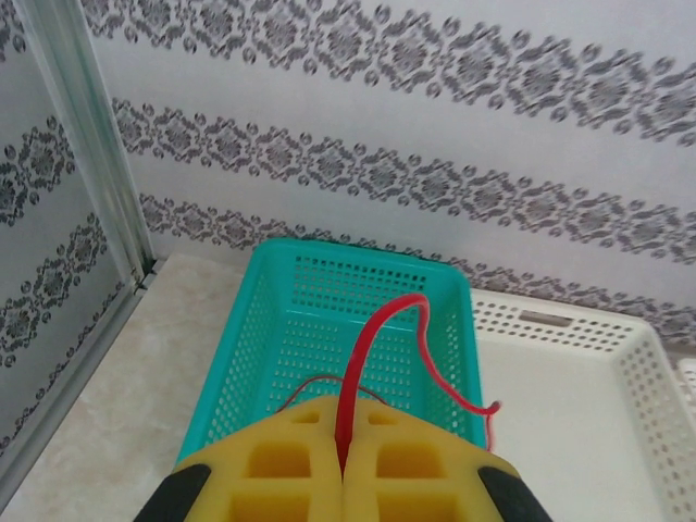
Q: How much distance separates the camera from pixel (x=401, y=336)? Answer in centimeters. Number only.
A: 57.7
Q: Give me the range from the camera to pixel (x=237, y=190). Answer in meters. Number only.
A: 0.533
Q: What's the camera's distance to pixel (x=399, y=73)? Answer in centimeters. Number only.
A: 39.8
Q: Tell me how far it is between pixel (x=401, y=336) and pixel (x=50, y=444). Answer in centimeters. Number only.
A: 41.9
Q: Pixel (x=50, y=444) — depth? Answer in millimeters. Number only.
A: 442
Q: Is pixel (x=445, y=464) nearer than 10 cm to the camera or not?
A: Yes.
